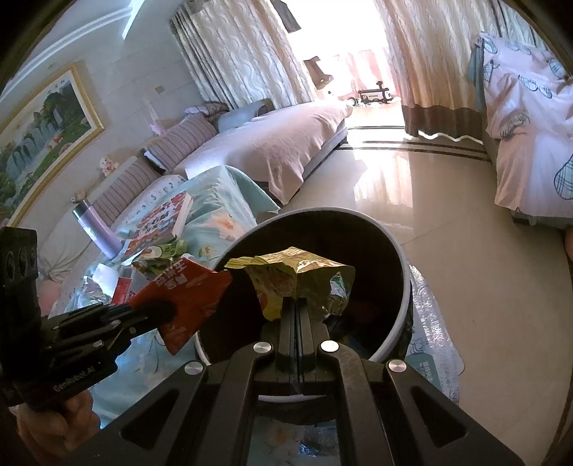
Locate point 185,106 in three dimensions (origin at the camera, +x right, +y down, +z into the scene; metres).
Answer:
(-1.264, -1.676, 2.035)

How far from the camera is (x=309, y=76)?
1509 millimetres

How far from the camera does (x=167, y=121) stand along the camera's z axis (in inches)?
76.17

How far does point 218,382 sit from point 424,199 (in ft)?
3.521

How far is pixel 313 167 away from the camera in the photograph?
131.3cm

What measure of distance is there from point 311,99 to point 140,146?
1804 millimetres

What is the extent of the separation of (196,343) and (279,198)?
37.50 inches

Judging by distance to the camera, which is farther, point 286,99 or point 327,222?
point 286,99

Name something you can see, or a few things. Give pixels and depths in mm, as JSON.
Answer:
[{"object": "yellow wrapper", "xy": [287, 276], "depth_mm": 119}]

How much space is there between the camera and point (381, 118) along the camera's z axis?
6.067 feet

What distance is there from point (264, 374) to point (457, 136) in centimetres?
183.6

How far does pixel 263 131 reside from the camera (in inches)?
47.58

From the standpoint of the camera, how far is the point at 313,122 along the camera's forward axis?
1.197 m

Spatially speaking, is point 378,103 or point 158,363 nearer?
point 158,363

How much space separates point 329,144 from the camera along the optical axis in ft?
4.618

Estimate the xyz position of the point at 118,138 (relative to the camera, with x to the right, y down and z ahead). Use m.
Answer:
(-1.790, -1.111, 1.554)

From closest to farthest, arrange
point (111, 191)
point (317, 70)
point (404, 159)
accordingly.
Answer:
point (404, 159) → point (111, 191) → point (317, 70)

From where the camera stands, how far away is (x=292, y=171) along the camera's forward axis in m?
1.083
